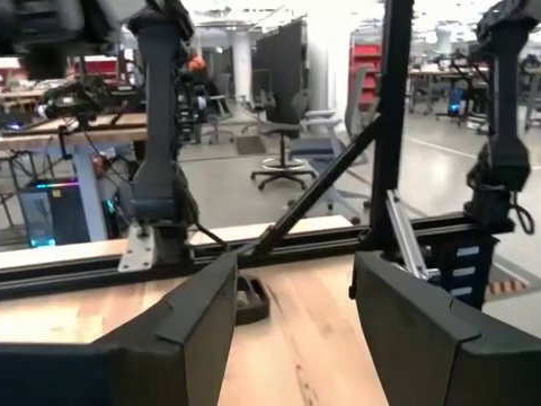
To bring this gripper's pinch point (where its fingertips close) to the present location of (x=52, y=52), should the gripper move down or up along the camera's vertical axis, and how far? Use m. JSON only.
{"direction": "up", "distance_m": 0.141}

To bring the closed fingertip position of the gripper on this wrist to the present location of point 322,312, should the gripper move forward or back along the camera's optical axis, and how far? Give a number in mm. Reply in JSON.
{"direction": "forward", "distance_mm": 374}

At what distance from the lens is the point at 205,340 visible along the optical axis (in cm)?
6.7

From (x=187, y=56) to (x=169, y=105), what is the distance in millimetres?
85

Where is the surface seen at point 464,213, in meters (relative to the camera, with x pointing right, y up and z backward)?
(0.390, -0.022, -0.733)

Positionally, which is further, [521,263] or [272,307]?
[521,263]

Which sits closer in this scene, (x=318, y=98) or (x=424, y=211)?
(x=424, y=211)

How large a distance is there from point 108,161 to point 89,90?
0.440 meters

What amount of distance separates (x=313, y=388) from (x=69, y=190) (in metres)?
2.092

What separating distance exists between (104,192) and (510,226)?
6.467 feet

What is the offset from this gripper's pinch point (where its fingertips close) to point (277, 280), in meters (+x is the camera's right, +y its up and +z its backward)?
(0.002, -0.099, -0.454)

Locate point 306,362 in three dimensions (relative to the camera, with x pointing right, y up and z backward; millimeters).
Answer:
(39, -176, -400)

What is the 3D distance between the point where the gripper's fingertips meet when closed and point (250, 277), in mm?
423

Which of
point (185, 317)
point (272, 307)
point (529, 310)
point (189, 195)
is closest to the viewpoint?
point (185, 317)

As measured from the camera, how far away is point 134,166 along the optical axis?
2.751 meters

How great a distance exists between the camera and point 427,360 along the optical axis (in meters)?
0.067

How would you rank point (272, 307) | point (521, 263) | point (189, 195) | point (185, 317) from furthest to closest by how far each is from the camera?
1. point (521, 263)
2. point (189, 195)
3. point (272, 307)
4. point (185, 317)

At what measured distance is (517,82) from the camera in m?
0.627

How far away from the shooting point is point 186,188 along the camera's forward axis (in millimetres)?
558

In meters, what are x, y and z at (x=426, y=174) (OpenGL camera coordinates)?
(1.570, 0.289, -3.682)

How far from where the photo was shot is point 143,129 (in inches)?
73.92

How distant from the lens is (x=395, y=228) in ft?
1.965

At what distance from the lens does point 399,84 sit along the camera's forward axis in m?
0.558

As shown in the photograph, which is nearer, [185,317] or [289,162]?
[185,317]

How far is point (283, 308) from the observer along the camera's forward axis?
0.494 m

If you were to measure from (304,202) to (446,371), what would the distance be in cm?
53.4

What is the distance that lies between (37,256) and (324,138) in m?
2.498
